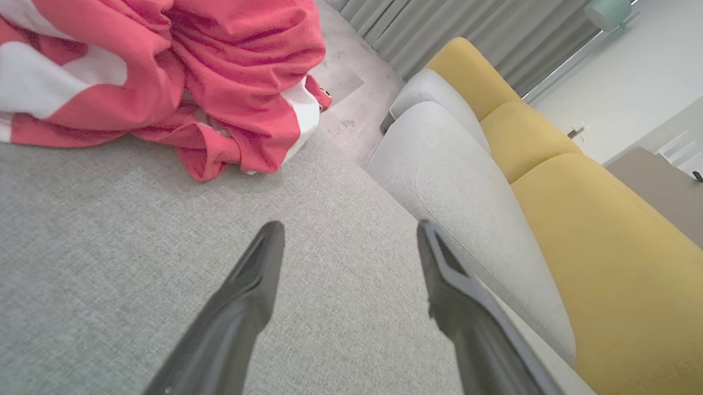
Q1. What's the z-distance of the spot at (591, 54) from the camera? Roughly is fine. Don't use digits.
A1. Two thousand eight hundred sixty-seven millimetres.

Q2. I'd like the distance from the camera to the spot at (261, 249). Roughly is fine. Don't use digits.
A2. Ninety-two millimetres.

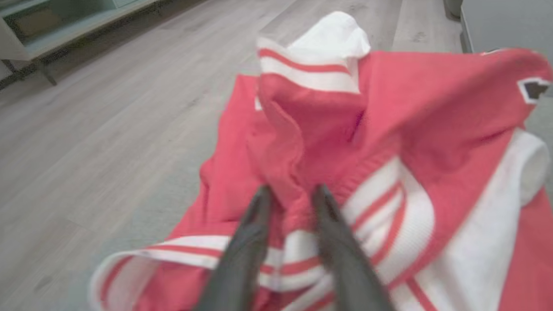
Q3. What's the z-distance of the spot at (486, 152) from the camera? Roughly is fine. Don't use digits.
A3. One hundred two millimetres.

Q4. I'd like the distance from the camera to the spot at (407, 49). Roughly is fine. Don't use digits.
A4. One thousand eighty-four millimetres.

